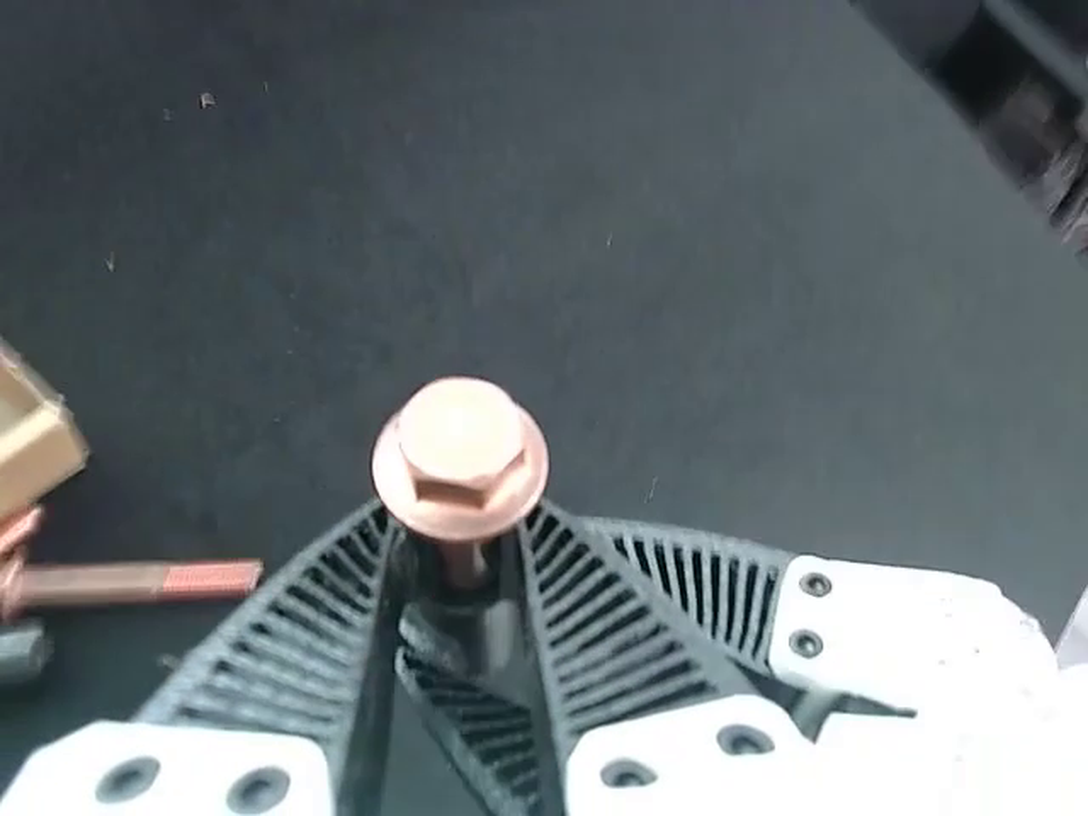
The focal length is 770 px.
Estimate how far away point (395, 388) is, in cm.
31.7
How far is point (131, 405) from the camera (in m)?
0.289
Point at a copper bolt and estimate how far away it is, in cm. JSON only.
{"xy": [461, 456], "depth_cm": 10.4}
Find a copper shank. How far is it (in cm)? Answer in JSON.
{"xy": [128, 583], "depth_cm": 25.5}
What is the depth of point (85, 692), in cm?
24.0
